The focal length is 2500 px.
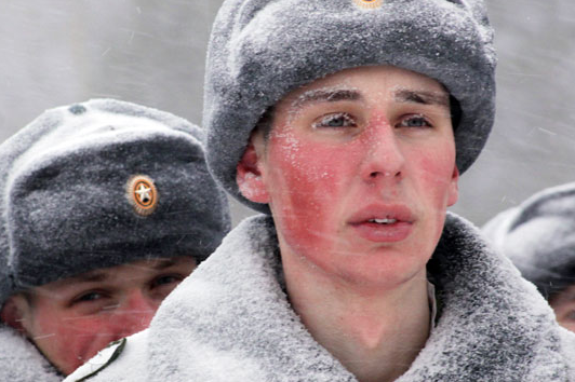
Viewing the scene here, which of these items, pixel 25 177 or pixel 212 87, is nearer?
pixel 212 87

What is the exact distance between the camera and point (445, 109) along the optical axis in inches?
224

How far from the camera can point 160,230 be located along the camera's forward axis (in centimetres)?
792

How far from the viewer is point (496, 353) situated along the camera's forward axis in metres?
5.29

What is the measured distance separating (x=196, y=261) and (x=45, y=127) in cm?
67

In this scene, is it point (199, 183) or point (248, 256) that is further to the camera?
point (199, 183)

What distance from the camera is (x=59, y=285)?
791 centimetres

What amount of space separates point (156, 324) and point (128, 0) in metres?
20.0

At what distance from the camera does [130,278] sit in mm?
7924

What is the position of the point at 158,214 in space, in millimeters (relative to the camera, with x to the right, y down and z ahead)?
(-410, 74, 7916)

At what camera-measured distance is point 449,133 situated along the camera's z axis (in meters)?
5.67

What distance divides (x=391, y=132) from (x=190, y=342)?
2.10 ft

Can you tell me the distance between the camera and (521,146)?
942 inches

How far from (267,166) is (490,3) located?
18.7m

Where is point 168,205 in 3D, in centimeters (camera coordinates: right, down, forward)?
(-38, 5, 794)

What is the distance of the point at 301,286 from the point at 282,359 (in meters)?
0.45

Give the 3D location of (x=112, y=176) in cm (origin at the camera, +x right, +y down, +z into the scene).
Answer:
(-55, -5, 781)

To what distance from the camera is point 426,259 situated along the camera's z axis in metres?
5.47

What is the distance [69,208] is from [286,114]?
2.13m

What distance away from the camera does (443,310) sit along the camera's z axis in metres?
5.68
